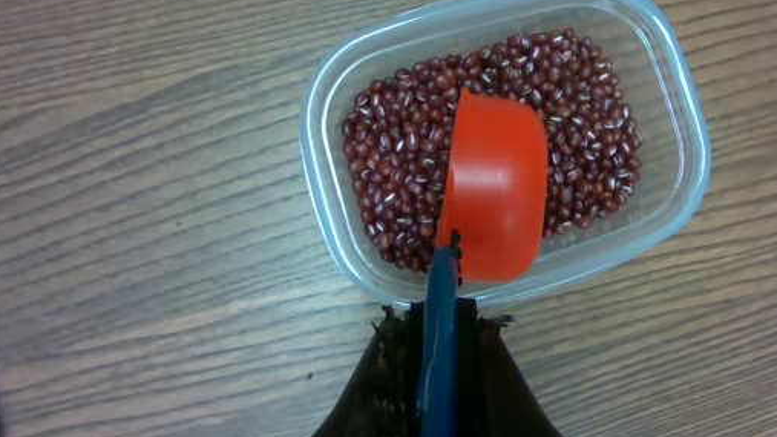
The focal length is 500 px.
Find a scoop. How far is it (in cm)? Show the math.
Location: (497, 164)
Edge pixels: (482, 279), (510, 99)
Size in pixels = √((510 − 482)² + (279 − 99)²) = 182 px
Physical size ≈ 5.9 cm
Distance from the camera = focal length × physical size / size in pixels = 500 × 5.9 / 182 = 16.2 cm
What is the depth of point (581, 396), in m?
0.261
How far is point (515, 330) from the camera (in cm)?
26.1
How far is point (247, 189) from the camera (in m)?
0.256
